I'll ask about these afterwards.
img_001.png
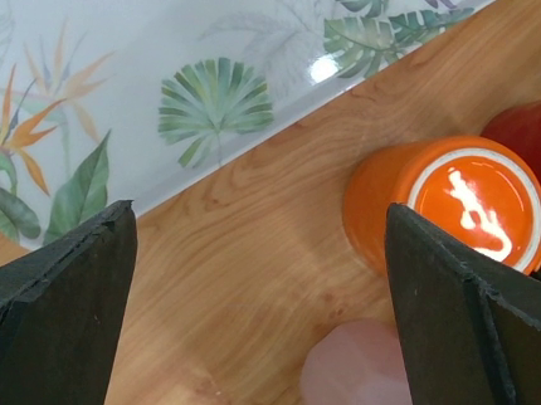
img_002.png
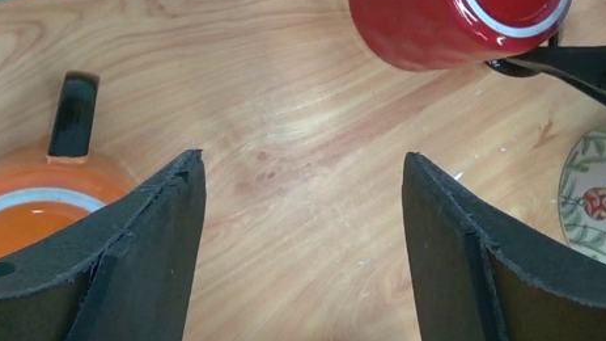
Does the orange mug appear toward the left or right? left
